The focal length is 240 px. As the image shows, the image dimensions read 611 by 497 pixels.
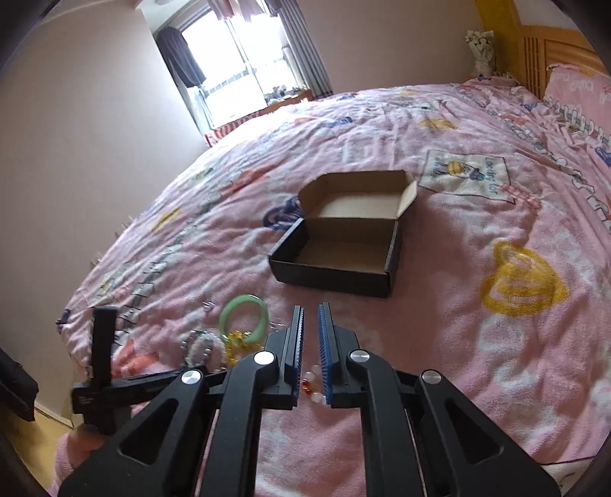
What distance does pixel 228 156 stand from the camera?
0.89m

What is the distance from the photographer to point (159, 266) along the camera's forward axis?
1.458 feet

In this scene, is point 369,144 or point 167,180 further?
point 167,180

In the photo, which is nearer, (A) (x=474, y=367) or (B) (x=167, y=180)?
(A) (x=474, y=367)

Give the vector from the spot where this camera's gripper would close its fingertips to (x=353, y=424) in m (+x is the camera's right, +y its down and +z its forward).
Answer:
(0.039, 0.115, 0.034)

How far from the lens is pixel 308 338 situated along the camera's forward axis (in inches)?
9.61

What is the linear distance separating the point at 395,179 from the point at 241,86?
2.98 meters

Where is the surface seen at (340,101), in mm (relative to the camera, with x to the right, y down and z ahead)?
(181, -834, 1101)

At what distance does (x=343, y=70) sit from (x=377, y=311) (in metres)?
2.07

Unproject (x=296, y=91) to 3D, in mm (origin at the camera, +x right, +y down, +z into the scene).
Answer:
(-120, -1641, 2010)

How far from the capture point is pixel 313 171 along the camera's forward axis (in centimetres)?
51.7

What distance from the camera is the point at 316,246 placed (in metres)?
0.35

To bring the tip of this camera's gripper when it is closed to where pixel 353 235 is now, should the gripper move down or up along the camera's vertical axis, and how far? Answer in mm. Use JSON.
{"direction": "up", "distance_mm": 60}

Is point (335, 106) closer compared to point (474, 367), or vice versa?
point (474, 367)

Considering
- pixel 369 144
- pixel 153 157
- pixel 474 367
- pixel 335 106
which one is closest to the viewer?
pixel 474 367

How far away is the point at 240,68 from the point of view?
2.18 metres

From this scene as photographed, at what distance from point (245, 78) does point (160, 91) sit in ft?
4.00

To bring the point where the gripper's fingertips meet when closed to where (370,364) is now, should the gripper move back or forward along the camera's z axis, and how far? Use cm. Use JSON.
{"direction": "back", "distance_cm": 5.5}

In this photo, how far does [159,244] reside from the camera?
535 millimetres

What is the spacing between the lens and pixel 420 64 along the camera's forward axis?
4.079ft

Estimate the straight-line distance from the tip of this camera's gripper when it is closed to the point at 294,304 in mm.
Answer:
159

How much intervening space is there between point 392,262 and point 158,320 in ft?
1.26

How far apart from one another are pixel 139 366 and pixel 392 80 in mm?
2192

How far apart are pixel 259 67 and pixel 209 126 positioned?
1080 millimetres

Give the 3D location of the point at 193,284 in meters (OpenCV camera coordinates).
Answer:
(-0.202, 0.057, 0.378)

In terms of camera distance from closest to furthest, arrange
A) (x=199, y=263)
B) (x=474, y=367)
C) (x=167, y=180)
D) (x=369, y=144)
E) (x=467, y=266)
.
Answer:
(x=474, y=367)
(x=467, y=266)
(x=199, y=263)
(x=369, y=144)
(x=167, y=180)

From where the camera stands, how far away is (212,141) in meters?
2.24
